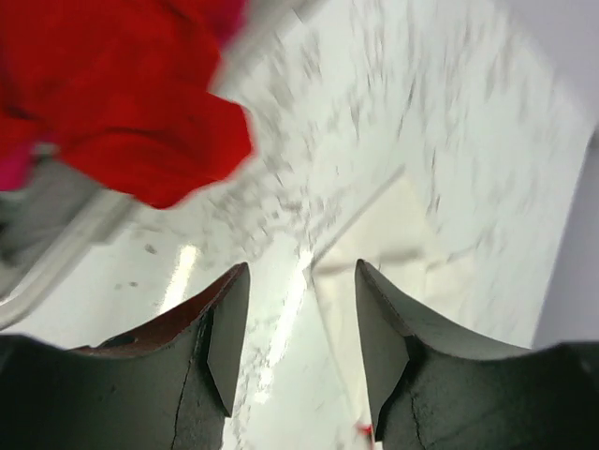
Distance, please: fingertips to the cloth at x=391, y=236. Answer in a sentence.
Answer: The distance separating the cloth at x=391, y=236 from the fingertips is 34.0 cm.
